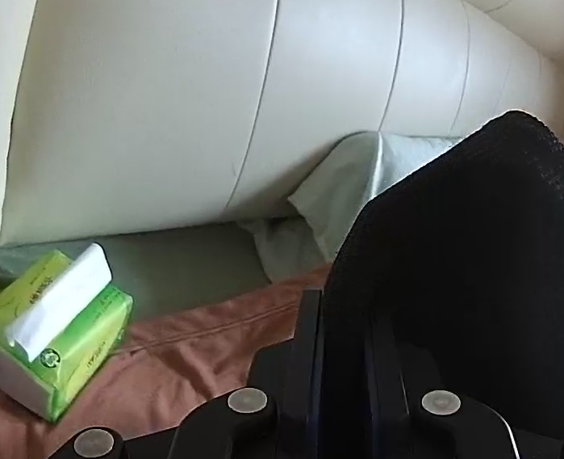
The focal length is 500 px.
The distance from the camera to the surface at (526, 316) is 4.2 in.
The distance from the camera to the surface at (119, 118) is 15.5 in.
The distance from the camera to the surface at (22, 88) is 12.8 in.
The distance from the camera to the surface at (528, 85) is 38.6 in.
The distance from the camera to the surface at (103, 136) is 15.5 in.
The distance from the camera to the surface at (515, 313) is 4.2 in.
